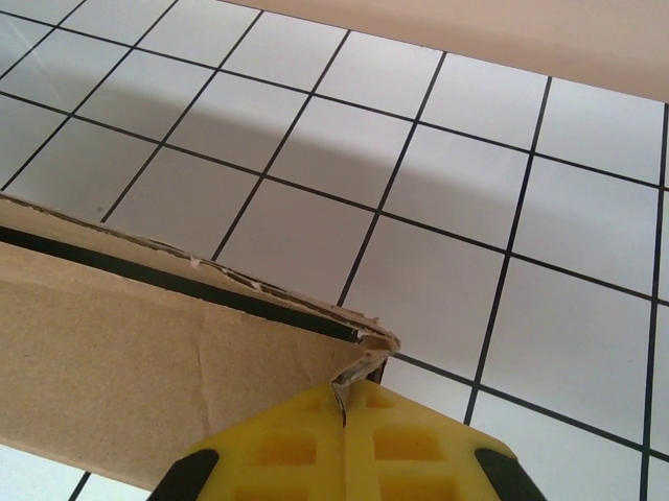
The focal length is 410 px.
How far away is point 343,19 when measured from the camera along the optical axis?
0.42m

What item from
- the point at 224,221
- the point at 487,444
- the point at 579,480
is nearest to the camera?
the point at 487,444

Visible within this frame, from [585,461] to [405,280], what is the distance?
151 mm

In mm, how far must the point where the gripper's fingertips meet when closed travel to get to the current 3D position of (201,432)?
98

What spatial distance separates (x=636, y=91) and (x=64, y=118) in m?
0.52

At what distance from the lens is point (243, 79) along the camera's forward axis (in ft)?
1.28

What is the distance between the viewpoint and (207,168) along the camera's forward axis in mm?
344

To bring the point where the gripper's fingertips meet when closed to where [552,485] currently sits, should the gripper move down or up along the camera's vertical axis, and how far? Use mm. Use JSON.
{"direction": "down", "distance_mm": 97}

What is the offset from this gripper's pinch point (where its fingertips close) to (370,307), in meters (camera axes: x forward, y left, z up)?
(0.191, -0.023, -0.002)

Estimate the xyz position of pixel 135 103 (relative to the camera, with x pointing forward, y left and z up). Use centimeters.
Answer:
(38.2, 18.5, 14.1)

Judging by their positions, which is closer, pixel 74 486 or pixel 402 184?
pixel 74 486

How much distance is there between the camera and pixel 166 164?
1.140ft

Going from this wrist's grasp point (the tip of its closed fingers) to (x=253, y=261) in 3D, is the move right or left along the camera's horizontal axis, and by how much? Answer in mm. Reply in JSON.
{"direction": "left", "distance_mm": 61}

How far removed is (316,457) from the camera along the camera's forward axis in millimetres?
62

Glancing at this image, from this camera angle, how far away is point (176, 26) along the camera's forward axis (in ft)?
1.42

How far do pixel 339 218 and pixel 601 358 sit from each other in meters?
0.20

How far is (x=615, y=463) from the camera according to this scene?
0.24m

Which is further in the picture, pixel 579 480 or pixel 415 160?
pixel 415 160

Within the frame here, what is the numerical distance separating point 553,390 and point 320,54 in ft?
1.15

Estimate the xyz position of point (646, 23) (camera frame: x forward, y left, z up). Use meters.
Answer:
(0.331, -0.252, 0.187)

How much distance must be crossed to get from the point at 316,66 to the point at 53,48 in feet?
0.90

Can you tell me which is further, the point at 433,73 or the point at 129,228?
the point at 433,73

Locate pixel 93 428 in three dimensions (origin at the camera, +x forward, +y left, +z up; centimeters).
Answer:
(17.0, 10.0, -7.2)

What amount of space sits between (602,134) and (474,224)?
151 millimetres

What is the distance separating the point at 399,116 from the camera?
36.3cm

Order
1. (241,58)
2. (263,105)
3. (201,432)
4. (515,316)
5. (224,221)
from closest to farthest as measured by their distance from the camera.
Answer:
1. (201,432)
2. (515,316)
3. (224,221)
4. (263,105)
5. (241,58)

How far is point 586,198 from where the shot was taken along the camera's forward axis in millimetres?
318
